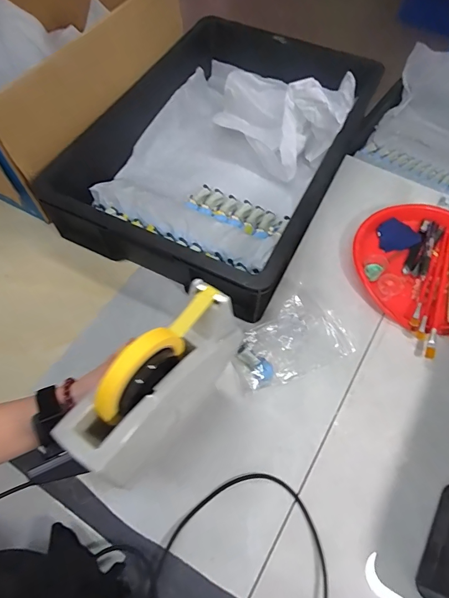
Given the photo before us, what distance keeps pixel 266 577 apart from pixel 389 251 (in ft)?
1.749

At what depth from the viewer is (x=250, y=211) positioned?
68.0 cm

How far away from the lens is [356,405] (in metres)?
0.539

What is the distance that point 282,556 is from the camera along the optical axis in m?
0.452

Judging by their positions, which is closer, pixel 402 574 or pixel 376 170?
pixel 402 574

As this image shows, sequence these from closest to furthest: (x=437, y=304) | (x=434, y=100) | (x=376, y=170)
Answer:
(x=437, y=304), (x=376, y=170), (x=434, y=100)

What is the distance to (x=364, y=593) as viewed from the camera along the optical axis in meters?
0.425

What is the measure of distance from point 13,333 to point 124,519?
1.089 feet

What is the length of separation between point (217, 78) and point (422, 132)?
687mm

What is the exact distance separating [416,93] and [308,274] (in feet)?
2.893

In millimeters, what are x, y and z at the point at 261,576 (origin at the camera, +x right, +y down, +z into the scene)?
(45, 334, 443)

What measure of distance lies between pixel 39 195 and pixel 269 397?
1.495 feet

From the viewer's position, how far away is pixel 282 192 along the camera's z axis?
0.716 meters

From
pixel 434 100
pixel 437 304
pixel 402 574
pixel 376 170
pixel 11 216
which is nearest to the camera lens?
pixel 402 574

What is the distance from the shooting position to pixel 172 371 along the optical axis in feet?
1.172

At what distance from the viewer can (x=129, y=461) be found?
493 millimetres

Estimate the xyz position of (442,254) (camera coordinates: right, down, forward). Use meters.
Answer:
(0.382, -0.077, 0.655)

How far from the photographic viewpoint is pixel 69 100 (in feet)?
1.855

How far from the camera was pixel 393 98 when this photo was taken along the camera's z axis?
1.158m

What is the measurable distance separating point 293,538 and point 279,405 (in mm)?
165

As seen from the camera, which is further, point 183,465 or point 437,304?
point 437,304

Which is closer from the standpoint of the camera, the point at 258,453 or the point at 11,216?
the point at 258,453

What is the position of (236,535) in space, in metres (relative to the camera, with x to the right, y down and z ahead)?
(0.015, 0.298, 0.463)
